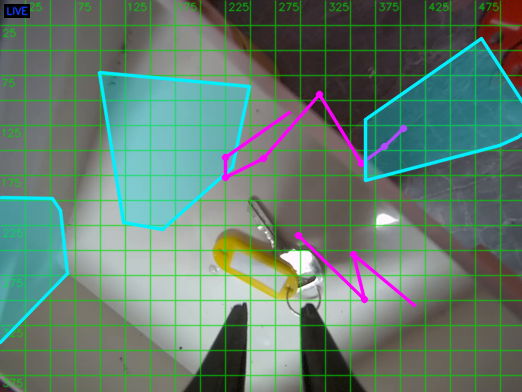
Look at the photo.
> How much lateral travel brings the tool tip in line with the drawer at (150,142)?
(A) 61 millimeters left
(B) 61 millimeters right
A
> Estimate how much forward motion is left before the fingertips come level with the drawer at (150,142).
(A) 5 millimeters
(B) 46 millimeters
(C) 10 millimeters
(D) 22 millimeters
B
